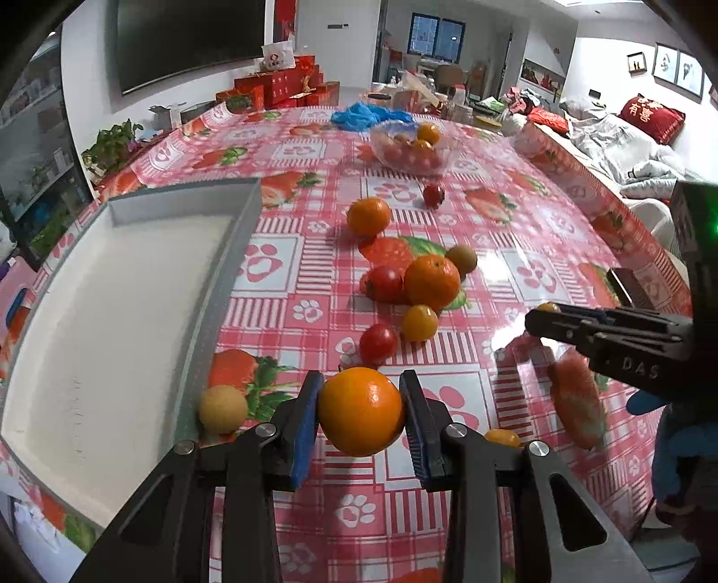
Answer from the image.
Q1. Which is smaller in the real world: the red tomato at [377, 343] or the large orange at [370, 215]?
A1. red tomato

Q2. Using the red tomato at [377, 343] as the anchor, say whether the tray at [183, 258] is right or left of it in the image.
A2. left

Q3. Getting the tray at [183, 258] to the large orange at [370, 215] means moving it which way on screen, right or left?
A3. right

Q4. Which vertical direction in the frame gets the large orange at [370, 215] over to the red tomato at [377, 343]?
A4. down

